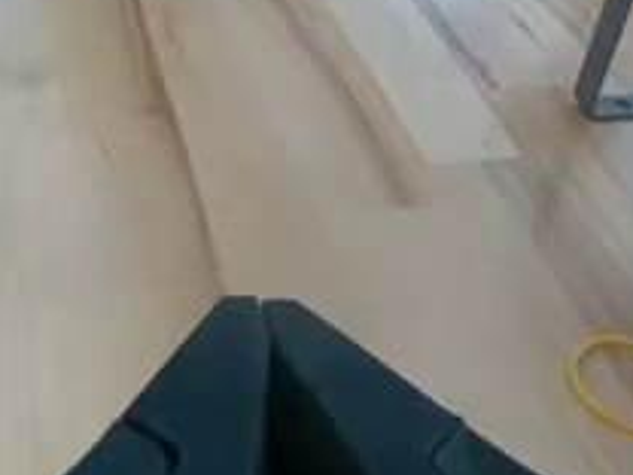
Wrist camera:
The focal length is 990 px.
estimated depth of the spot at (579, 10) ... 518 mm
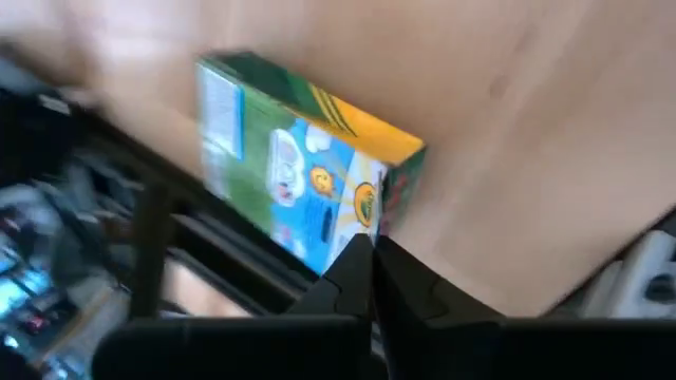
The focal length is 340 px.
estimated depth of the spot at (636, 274) ... 116 mm
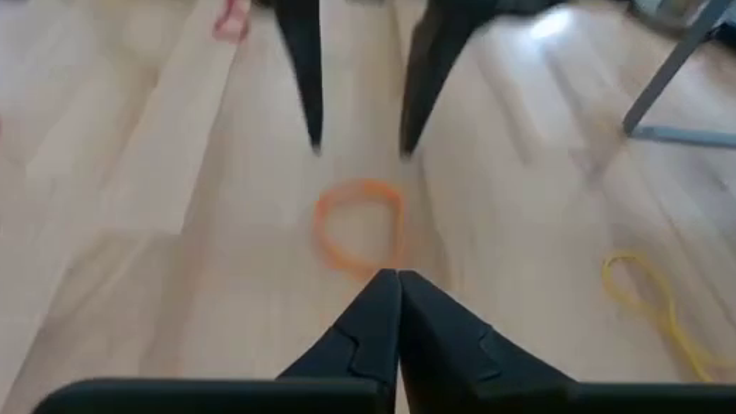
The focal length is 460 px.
estimated depth of the spot at (290, 127) ... 307 mm
